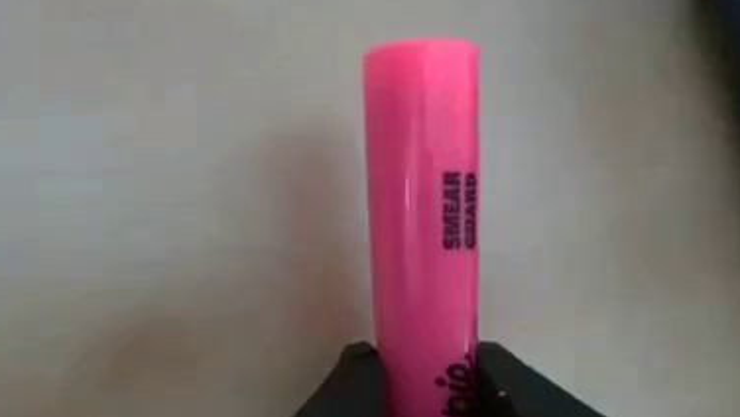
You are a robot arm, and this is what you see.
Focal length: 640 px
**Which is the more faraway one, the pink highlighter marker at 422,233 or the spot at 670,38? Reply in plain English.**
The spot at 670,38 is the more distant one.

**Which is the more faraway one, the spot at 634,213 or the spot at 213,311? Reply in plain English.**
The spot at 634,213 is the more distant one.

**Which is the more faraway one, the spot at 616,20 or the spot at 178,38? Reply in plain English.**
The spot at 616,20 is the more distant one.

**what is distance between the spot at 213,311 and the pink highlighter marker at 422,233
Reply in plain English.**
Somewhere around 4.0 cm.

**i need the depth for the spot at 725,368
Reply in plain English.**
14.5 cm or so.

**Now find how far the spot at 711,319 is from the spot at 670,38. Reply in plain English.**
Looks like 6.6 cm.

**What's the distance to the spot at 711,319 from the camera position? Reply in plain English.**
I'd say 14.5 cm.

